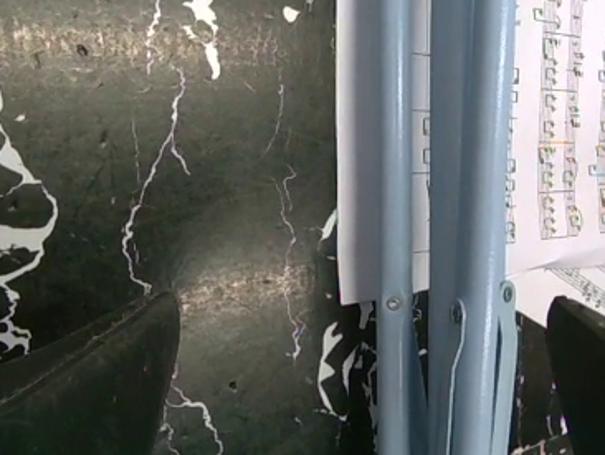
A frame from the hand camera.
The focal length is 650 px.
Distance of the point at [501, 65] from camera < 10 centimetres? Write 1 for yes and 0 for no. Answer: 0
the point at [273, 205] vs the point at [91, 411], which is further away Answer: the point at [273, 205]
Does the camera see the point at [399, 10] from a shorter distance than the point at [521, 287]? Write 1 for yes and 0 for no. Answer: 1
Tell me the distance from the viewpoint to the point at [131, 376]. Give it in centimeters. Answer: 12.4 centimetres
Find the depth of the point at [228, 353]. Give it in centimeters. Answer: 22.6 centimetres
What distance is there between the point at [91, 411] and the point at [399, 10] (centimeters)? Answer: 17.1 centimetres
